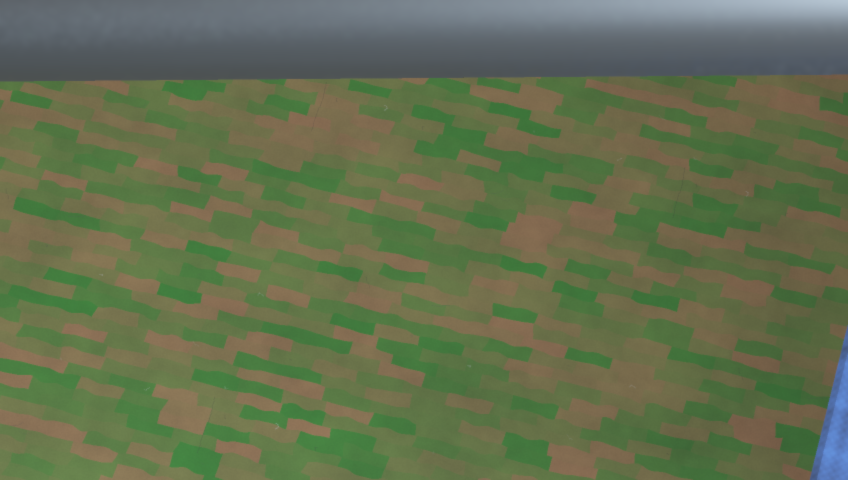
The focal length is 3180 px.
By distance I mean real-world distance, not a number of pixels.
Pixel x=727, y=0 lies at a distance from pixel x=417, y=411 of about 1.38 m.
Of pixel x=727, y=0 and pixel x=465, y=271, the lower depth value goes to pixel x=727, y=0.
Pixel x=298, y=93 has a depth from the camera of 2.10 m.
